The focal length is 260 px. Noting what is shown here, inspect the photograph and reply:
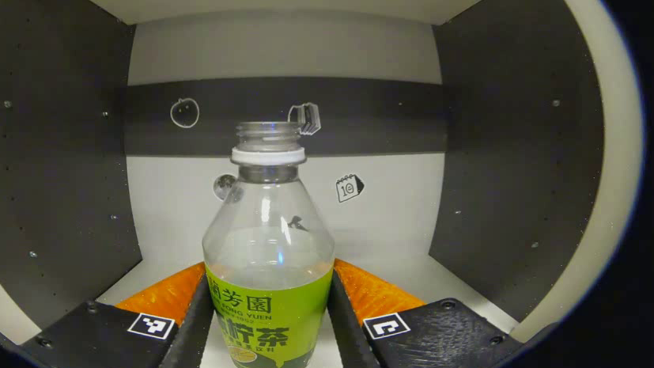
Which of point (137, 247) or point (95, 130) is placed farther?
point (137, 247)

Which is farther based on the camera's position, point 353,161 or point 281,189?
point 353,161

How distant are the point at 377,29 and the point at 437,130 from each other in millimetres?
189

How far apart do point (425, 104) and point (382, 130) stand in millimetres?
86

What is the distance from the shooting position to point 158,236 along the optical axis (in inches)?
12.29

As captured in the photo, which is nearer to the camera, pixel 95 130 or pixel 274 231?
pixel 274 231

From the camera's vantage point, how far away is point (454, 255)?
336mm

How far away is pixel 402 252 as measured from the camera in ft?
1.317

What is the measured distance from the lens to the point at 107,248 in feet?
0.741

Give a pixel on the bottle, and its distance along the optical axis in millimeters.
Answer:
(268, 256), 99 millimeters

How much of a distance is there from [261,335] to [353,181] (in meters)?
0.265

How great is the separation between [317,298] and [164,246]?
0.314 metres

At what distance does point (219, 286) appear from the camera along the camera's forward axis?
3.98 inches

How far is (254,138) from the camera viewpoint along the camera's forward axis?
10.1cm

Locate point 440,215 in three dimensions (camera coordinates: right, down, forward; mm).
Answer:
(184, 62, 383)

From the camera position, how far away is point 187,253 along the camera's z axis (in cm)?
32.8

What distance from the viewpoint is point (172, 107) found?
0.887 ft

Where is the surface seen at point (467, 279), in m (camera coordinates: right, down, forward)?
(0.203, 0.157, 0.293)
